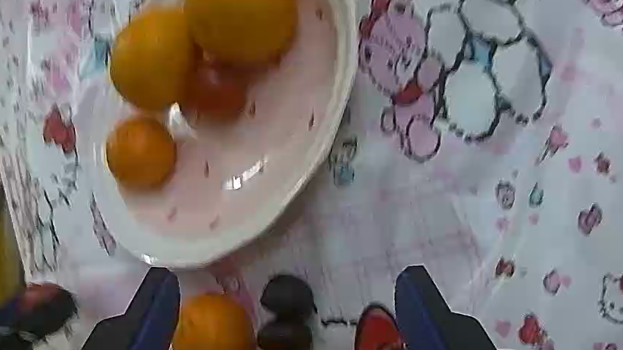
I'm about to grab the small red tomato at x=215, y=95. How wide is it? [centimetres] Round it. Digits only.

3

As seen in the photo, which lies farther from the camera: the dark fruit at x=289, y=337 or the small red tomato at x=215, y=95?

small red tomato

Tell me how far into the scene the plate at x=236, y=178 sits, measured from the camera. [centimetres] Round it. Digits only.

24

